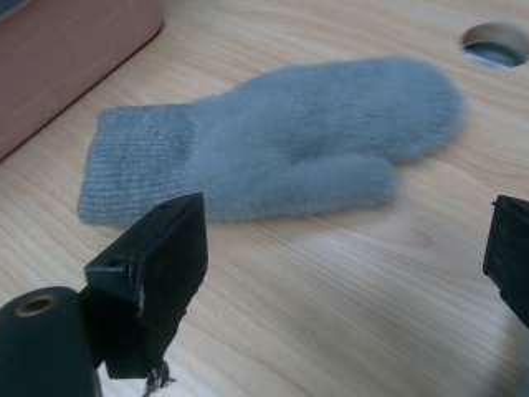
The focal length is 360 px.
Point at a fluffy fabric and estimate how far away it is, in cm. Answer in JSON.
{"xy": [288, 146], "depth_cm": 19.9}
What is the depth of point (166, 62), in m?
0.29
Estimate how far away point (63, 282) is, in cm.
20.2
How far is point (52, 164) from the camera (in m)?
0.25
